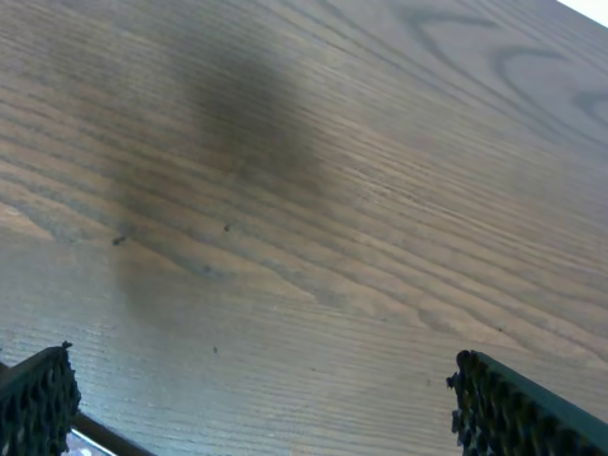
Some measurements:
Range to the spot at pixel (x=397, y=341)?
28.7cm
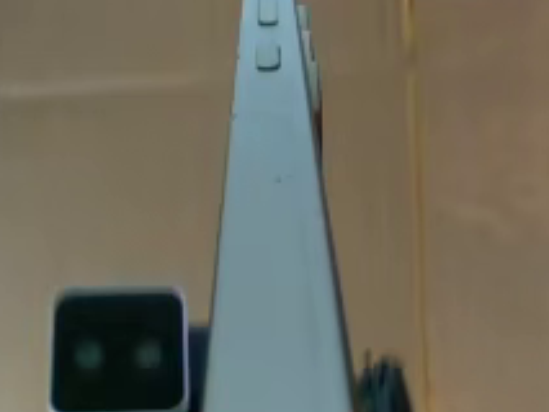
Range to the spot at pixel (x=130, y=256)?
81.8cm
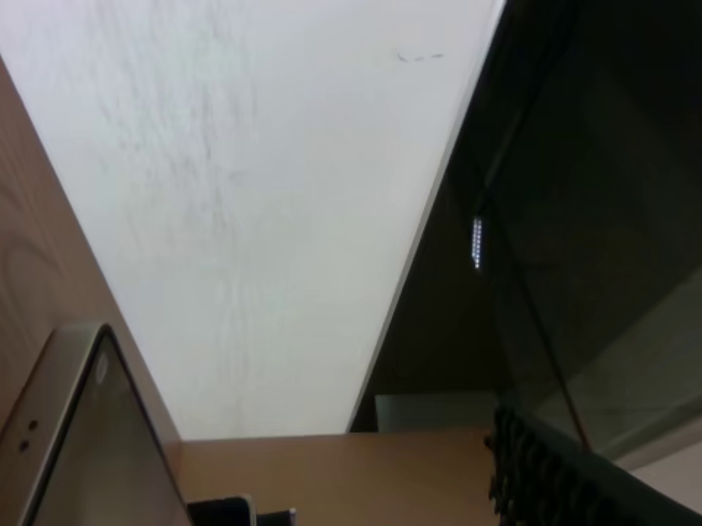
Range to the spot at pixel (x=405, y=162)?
45.3cm
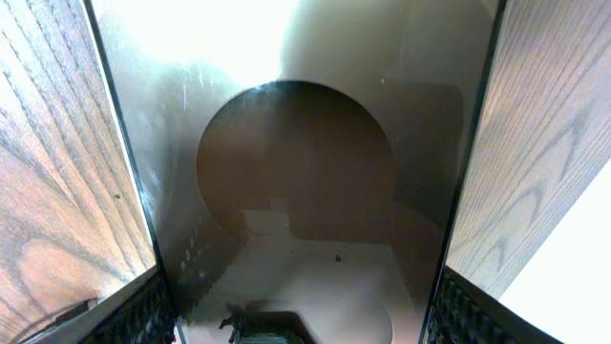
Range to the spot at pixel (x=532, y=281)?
53.6cm
